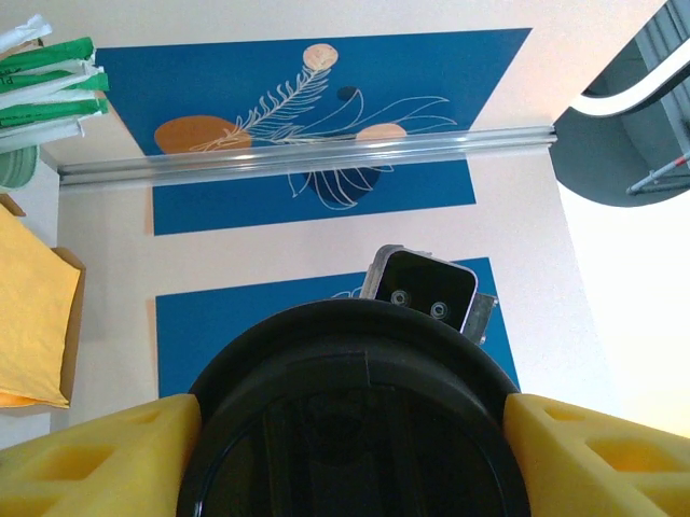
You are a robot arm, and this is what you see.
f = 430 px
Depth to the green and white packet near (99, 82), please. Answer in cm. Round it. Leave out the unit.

35

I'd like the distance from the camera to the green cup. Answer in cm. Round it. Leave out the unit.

35

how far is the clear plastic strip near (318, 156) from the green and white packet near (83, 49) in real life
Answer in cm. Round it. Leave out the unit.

51

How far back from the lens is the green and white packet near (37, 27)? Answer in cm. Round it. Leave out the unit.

30

